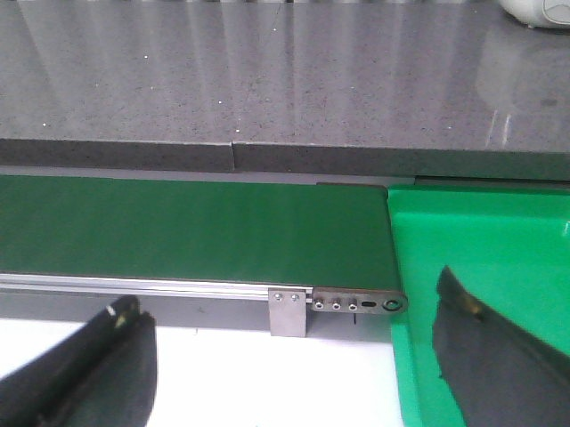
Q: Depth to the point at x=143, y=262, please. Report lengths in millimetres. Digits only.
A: 406
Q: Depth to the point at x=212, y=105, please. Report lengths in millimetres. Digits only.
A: 604
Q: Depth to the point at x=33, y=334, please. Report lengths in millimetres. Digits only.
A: 434
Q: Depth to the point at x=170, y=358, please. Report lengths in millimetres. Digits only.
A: 409
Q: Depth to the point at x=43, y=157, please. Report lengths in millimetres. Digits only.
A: 553
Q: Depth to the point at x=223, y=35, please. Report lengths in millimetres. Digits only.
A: 840
